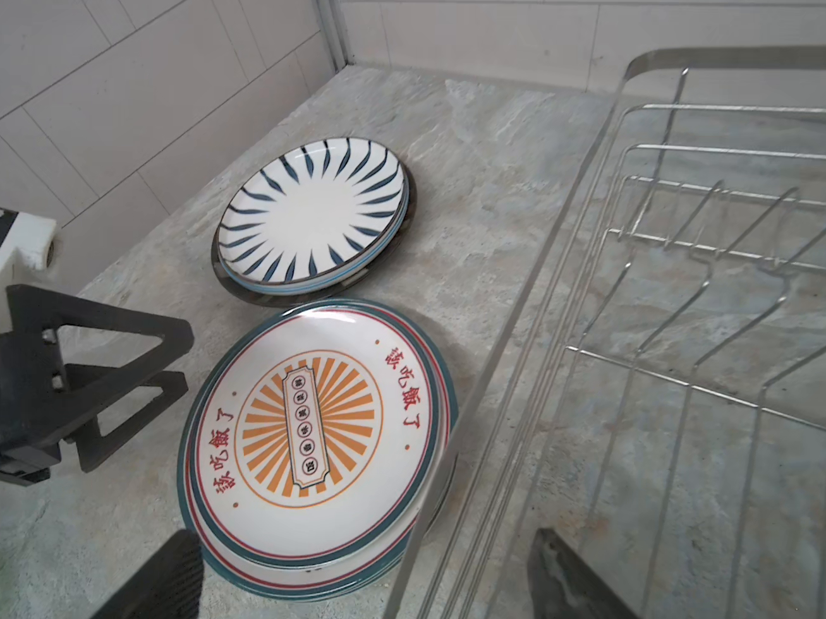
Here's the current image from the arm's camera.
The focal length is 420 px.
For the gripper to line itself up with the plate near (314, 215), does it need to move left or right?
left
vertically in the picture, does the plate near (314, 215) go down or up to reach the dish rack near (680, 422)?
down
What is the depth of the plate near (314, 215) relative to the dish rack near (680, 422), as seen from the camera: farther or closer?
farther
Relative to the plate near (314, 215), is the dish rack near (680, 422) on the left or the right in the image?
right
